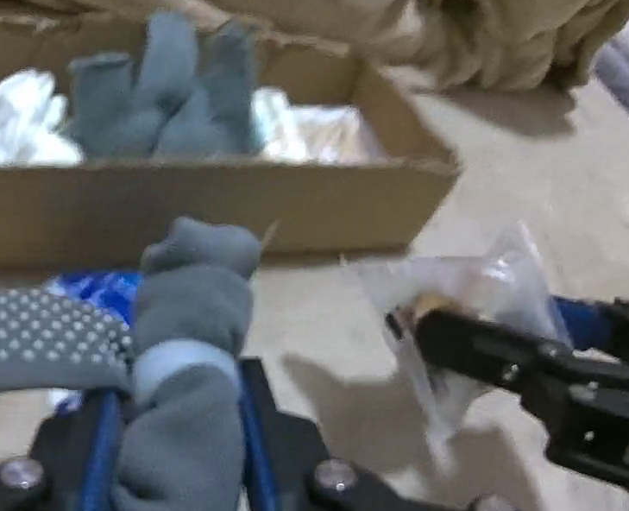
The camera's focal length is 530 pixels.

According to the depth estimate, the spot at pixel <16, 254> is 196 mm from the camera.
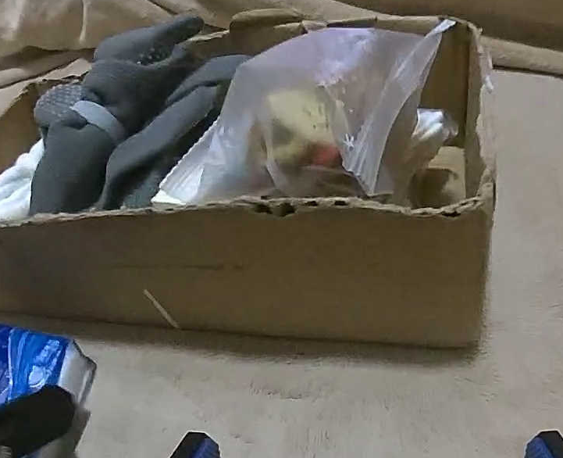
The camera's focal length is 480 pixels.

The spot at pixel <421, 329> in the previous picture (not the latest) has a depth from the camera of 172 mm.
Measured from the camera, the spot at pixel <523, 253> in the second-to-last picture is 205 mm away.
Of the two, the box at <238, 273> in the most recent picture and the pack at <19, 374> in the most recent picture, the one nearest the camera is the box.
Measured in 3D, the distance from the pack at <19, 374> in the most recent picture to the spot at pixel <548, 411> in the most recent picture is 195 mm.
